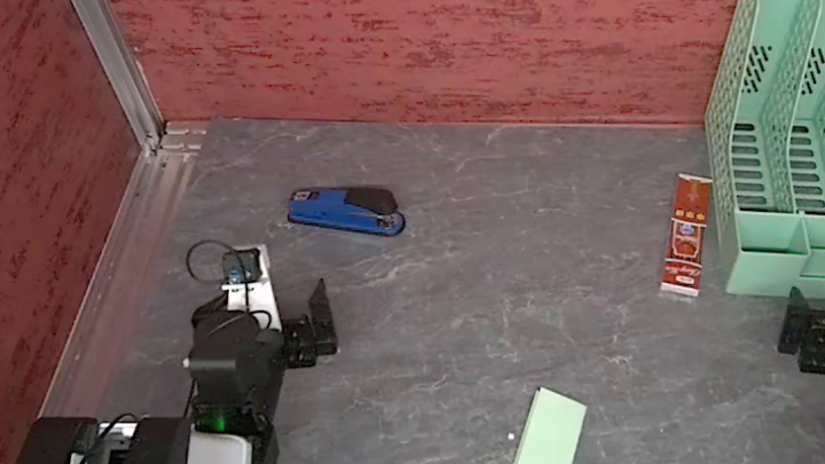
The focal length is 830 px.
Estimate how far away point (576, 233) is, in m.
1.114
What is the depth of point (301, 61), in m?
1.181
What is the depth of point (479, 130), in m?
1.239
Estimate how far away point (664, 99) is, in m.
1.242
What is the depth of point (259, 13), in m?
1.110
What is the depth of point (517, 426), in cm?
93.6
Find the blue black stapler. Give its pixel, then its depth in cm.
(343, 207), 108.6 cm
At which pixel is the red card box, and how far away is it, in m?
(683, 260), 1.068 m
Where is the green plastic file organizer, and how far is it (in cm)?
(818, 113), 122.1 cm
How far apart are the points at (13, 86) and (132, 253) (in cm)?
27.9
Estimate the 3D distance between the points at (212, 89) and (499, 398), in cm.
64.3
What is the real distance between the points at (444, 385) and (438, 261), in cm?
18.0
